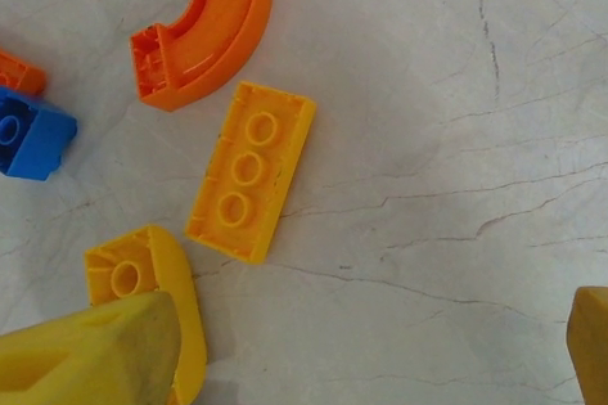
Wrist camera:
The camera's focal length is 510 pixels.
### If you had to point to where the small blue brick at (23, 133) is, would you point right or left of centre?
left

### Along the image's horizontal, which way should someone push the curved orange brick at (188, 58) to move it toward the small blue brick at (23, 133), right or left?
left

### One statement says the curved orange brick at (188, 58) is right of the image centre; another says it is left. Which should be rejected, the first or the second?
the first

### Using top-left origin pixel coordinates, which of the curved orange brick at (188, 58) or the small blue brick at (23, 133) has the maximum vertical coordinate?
the small blue brick

